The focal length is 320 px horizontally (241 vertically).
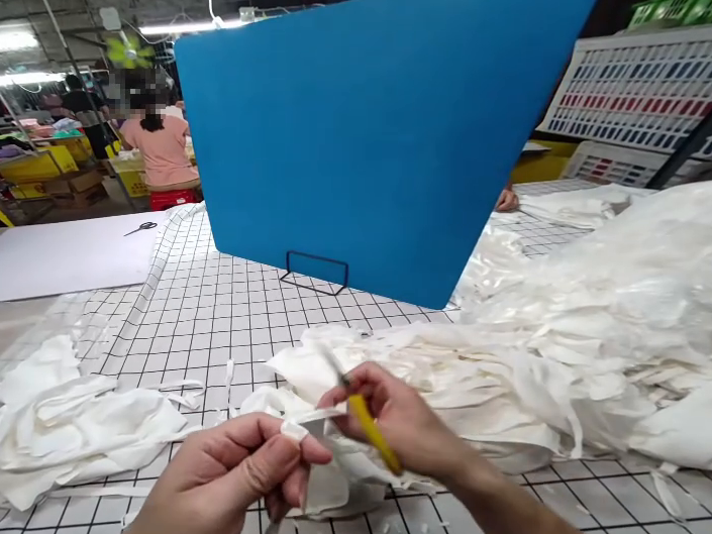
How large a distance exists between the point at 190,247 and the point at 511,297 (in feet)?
2.520

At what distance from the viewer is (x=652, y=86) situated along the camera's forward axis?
1340mm

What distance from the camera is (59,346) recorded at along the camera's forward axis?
47.7cm

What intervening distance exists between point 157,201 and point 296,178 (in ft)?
6.342

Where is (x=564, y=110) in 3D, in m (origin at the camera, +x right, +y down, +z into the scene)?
(0.832, -0.882, 1.640)

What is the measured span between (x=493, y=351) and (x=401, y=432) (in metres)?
0.318

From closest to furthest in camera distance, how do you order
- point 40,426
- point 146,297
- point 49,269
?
1. point 40,426
2. point 146,297
3. point 49,269

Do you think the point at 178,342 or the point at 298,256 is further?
the point at 298,256

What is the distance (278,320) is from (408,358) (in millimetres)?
260

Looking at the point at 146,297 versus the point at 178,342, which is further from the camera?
the point at 146,297

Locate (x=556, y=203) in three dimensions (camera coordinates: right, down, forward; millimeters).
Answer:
(541, -243, 1104)

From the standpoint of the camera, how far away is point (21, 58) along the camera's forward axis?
3.869 meters

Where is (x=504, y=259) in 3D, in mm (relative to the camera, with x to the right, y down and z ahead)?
(299, -22, 799)

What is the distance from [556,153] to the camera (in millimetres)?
1833

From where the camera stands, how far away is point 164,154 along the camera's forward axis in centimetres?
178.4

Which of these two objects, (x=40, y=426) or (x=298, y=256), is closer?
(x=40, y=426)

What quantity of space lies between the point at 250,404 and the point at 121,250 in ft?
2.408

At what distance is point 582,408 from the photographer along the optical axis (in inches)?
18.06

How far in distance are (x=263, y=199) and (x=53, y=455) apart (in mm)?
646

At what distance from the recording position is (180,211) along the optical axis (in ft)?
3.354

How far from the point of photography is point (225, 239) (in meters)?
0.793

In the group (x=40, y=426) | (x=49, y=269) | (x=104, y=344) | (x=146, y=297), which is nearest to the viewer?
(x=40, y=426)

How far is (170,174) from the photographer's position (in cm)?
186.2
